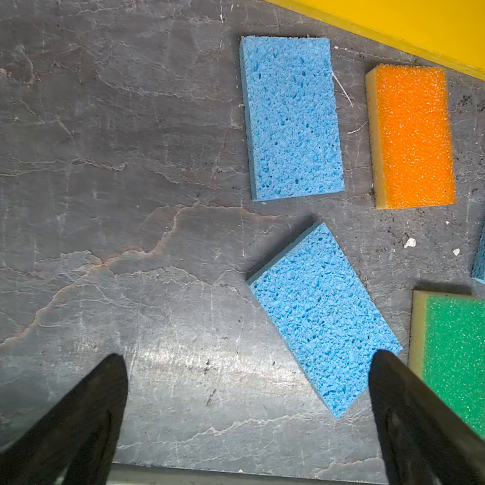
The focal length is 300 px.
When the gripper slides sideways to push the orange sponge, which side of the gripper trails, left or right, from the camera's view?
left
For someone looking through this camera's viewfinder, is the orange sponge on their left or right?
right
